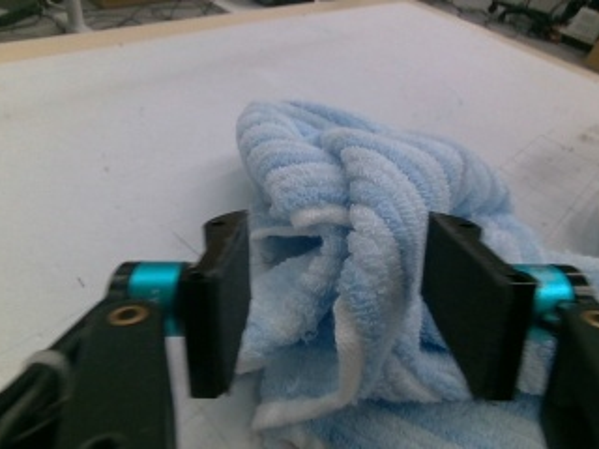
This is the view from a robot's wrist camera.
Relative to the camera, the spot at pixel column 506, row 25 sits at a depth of 294.6 centimetres.
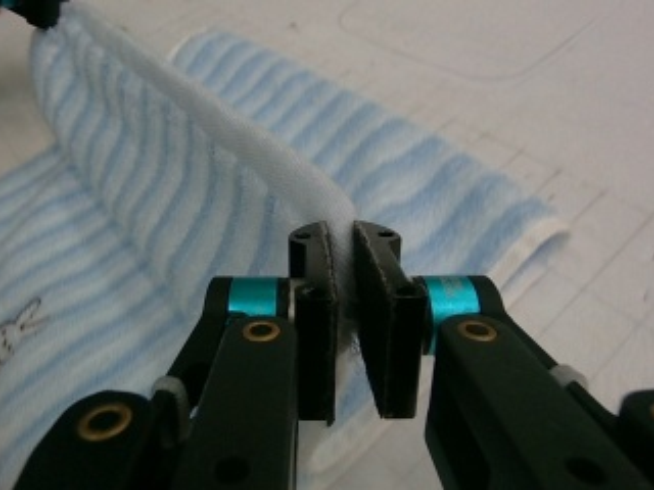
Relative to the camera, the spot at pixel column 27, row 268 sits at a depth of 19.4 centimetres.
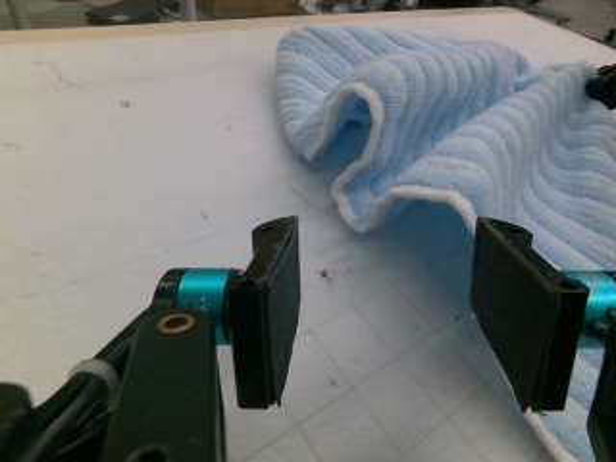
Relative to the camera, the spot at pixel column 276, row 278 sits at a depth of 7.8 centimetres.
